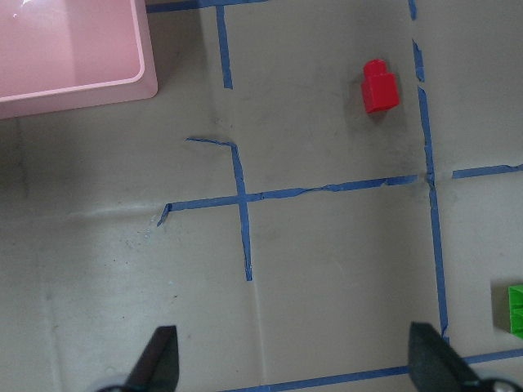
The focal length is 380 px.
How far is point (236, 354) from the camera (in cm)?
47.4
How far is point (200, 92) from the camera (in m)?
0.46
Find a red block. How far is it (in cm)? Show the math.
Location: (380, 86)
Opposite edges: (374, 59), (383, 110)
Span in pixels = sqrt((383 - 374)^2 + (110 - 59)^2) = 52 px
Actual span ≈ 6.1 cm
Distance = focal length * actual span / span in pixels = 380 * 6.1 / 52 = 44.6 cm
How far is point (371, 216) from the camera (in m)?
0.48
